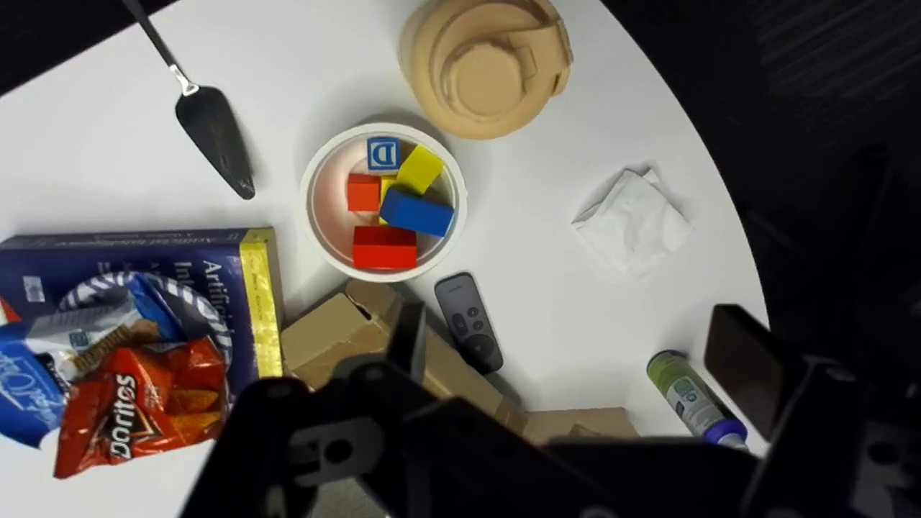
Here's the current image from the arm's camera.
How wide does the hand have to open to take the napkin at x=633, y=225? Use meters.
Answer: 0.110 meters
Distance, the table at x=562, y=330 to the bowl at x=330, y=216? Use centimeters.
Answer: 31.7 centimeters
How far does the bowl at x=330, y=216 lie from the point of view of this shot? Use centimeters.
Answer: 52.1 centimeters
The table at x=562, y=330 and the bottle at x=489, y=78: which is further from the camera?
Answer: The table
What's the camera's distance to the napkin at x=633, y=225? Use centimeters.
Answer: 57.8 centimeters
